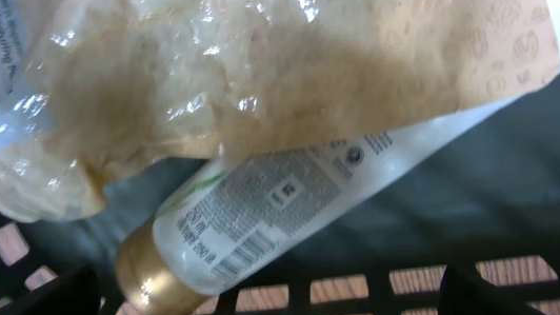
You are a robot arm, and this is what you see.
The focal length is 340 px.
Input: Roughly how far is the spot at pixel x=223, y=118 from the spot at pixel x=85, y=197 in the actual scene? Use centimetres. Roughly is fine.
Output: Around 7cm.
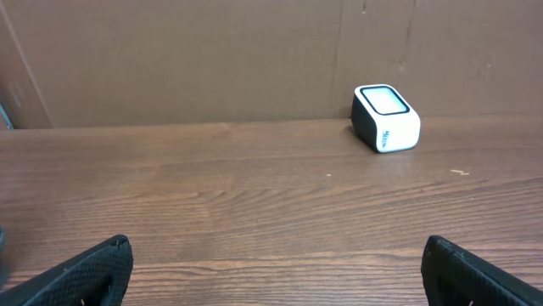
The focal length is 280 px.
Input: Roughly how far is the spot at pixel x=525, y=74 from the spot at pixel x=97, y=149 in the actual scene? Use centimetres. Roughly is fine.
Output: Around 92cm.
